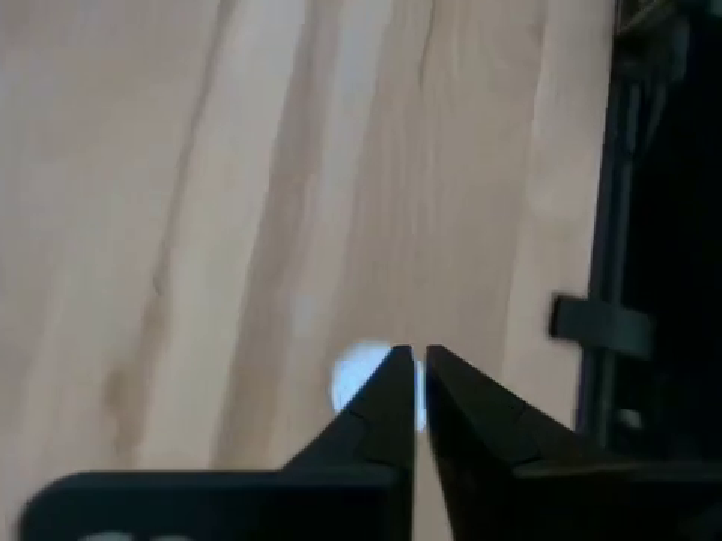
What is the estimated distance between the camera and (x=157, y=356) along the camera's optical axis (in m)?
0.252

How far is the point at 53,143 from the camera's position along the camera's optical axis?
0.853 ft

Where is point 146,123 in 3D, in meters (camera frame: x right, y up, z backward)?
(-0.117, 0.080, -0.267)

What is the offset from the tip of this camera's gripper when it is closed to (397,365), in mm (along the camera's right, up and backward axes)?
(-5, 2, 15)

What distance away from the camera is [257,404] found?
25.4 cm

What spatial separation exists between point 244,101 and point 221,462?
0.640 ft

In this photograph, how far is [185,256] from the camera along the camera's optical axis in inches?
10.24

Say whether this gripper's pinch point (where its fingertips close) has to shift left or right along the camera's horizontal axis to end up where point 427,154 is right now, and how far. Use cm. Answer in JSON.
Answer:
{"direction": "right", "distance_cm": 2.7}

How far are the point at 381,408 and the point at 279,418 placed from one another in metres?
0.194

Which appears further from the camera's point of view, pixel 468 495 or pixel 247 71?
pixel 247 71

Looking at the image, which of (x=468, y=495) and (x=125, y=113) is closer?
(x=468, y=495)

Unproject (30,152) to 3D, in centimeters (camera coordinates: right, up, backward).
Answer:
(-17.4, 6.2, -25.8)

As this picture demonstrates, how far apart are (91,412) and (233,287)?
93mm

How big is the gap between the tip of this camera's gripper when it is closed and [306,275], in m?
0.163

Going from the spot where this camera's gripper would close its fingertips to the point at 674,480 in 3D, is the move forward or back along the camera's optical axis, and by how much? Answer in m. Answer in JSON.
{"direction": "back", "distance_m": 0.075}

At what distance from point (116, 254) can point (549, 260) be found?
240mm

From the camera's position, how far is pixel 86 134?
262 mm

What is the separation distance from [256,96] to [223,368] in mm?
152

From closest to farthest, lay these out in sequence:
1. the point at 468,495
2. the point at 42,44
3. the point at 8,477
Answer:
the point at 468,495 → the point at 8,477 → the point at 42,44

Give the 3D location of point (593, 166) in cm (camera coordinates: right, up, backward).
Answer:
(14.3, 6.4, -29.6)

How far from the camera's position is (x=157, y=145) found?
0.873 feet

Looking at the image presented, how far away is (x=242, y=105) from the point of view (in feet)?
0.902

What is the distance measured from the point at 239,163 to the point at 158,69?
69 millimetres

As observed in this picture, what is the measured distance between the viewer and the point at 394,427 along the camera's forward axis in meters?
0.068

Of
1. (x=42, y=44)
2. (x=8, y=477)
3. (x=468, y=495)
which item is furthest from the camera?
(x=42, y=44)

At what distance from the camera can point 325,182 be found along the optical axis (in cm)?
27.5
